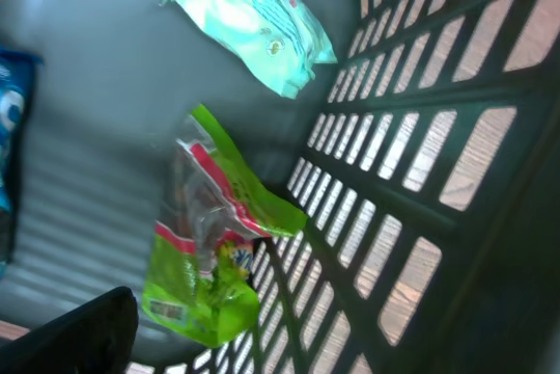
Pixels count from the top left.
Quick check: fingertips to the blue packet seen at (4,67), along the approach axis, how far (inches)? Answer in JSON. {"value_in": 6.1}
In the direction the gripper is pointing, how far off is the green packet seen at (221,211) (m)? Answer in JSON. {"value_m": 0.113}
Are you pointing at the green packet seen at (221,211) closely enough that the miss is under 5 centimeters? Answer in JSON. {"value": false}
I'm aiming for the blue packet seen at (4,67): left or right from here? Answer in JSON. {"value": "left"}
